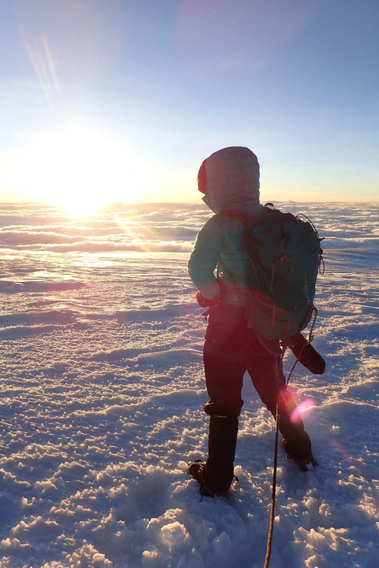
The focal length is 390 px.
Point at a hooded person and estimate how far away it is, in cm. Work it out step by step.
Pixel: (231, 325)
Endpoints: (222, 149), (225, 492)
Size in pixels = sqrt((225 - 222)**2 + (492 - 149)**2) = 343 px
Real size ~ 170.8 cm
Depth = focal length * real size / size in pixels = 390 * 170.8 / 343 = 194.2 cm
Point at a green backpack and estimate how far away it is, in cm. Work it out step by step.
Pixel: (279, 274)
Endpoints: (271, 203), (276, 351)
Size in pixels = sqrt((276 - 271)**2 + (351 - 203)**2) = 148 px
Real size ~ 68.8 cm
Depth = focal length * real size / size in pixels = 390 * 68.8 / 148 = 181.3 cm
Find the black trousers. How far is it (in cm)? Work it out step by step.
Pixel: (227, 392)
Endpoints: (229, 305), (231, 484)
Size in pixels = sqrt((231 - 229)**2 + (484 - 305)**2) = 179 px
Real size ~ 89.1 cm
Depth = focal length * real size / size in pixels = 390 * 89.1 / 179 = 194.1 cm
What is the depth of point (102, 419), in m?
2.447
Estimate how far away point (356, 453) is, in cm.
224.1
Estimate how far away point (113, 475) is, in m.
2.003
